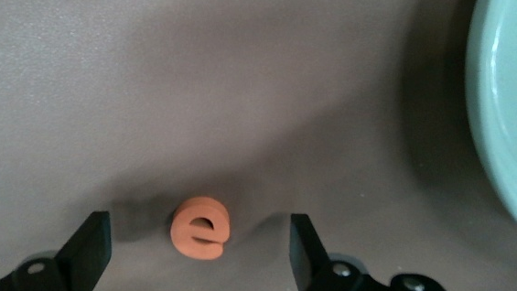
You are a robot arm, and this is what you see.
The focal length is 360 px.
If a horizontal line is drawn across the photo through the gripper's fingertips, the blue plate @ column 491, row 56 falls above it.
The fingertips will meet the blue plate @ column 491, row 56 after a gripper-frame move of 0.100 m to the right, 0.078 m up and 0.037 m back.
